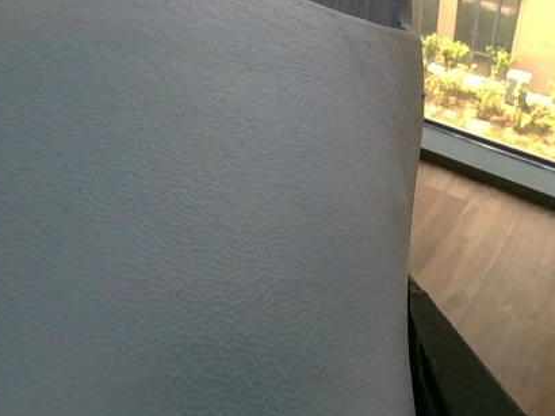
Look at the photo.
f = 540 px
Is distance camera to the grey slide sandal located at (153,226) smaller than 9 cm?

Yes.

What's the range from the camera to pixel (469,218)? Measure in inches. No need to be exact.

37 in.

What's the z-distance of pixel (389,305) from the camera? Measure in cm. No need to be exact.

7 cm.

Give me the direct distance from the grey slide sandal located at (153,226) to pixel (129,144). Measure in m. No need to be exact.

0.01 m.

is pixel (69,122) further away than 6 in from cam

No.

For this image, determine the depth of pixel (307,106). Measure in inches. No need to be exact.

3 in.

